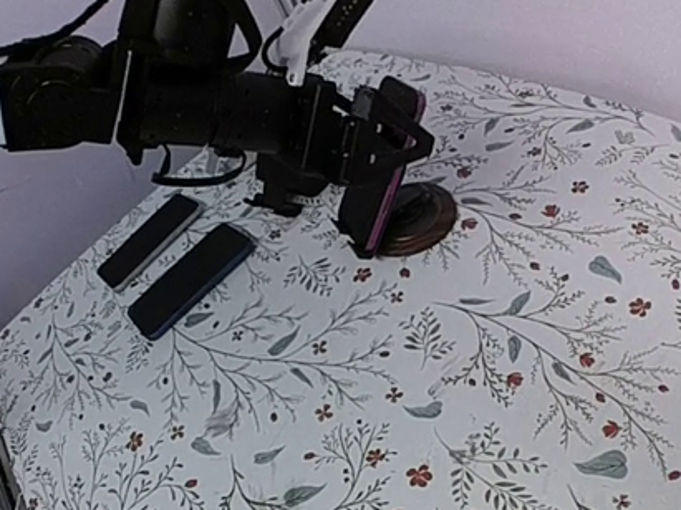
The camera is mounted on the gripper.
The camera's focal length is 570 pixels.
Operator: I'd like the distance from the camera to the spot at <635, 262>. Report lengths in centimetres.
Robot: 40.1
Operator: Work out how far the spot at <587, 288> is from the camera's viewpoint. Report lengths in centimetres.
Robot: 40.2
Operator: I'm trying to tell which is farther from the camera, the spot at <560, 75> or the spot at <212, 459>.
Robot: spot at <560, 75>
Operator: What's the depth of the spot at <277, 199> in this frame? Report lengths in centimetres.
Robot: 60.3
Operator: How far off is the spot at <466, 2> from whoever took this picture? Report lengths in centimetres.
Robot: 61.9
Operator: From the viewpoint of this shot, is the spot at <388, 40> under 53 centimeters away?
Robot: No.
